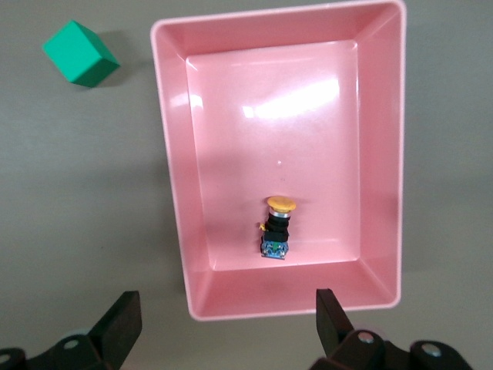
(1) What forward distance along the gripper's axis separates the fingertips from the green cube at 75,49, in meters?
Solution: around 0.196 m
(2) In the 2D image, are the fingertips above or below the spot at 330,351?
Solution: above
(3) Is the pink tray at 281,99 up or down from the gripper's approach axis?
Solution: up
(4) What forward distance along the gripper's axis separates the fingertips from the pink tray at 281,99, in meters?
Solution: around 0.241 m
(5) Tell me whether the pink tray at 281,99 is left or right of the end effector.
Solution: right
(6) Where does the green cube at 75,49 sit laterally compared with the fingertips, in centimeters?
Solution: 18.3 cm to the left
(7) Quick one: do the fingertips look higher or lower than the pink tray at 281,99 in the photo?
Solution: lower
